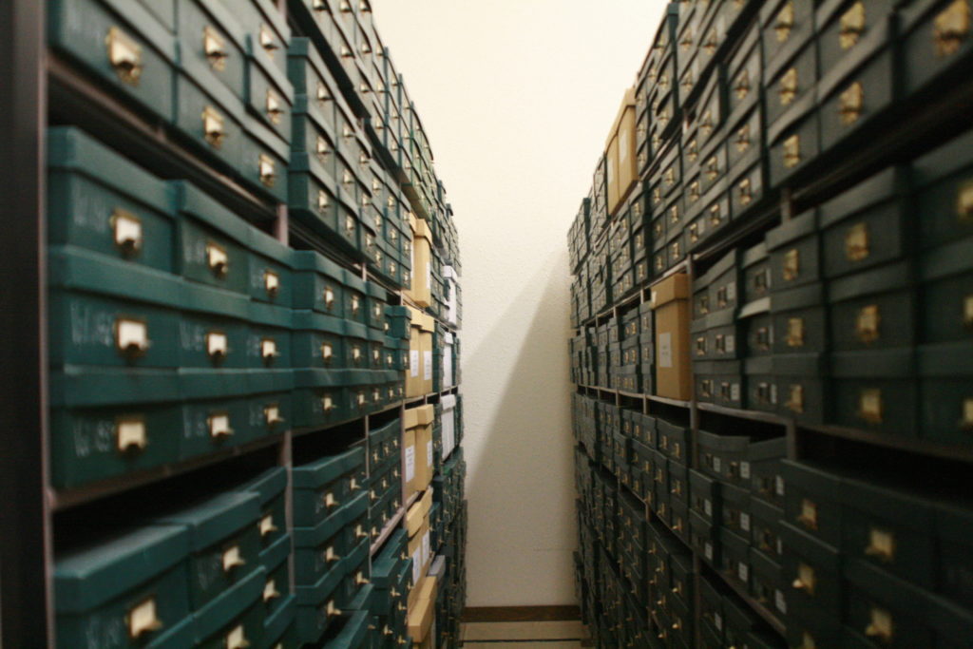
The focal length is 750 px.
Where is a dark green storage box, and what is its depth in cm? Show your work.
Position in the image: (106, 202)
Edge pixels: (47, 148), (173, 269)
Span in pixels = √((173 - 47)² + (269 - 148)²) = 175 px
Real span ≈ 23.7 cm
Distance = focal length × real span / span in pixels = 750 × 23.7 / 175 = 101.6 cm
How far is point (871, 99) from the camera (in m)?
1.182
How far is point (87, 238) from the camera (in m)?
0.996
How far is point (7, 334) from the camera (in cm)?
96.2
